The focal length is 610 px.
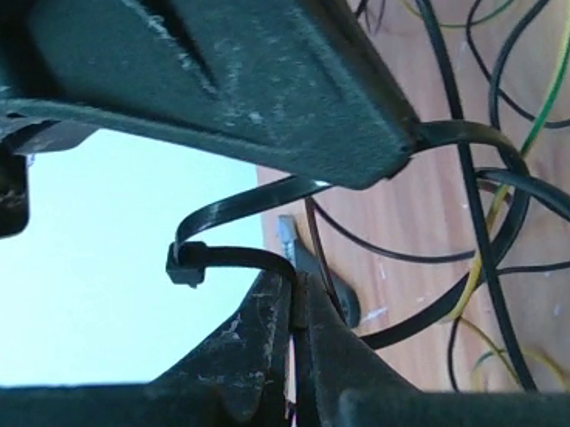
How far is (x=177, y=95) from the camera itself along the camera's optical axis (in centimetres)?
11.3

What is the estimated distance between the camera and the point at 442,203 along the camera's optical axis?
246mm

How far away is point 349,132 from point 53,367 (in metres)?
0.603

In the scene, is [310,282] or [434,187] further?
[434,187]

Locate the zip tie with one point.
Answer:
(186, 268)

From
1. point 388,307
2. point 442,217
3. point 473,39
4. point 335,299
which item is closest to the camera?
point 473,39

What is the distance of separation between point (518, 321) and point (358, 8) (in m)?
0.188

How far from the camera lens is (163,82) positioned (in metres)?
0.114

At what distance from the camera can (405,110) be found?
97mm

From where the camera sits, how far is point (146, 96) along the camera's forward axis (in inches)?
4.61

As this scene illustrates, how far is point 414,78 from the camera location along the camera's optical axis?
0.261 m

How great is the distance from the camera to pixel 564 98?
16.8cm

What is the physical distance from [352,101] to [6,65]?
0.077m

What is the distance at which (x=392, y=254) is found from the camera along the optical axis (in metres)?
0.299

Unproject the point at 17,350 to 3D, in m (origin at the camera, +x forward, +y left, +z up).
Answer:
(0.616, 0.271, -0.139)

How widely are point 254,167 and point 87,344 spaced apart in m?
0.262

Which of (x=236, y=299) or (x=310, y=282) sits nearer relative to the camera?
(x=310, y=282)

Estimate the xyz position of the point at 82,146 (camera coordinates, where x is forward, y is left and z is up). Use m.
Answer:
(0.660, 0.220, 0.074)
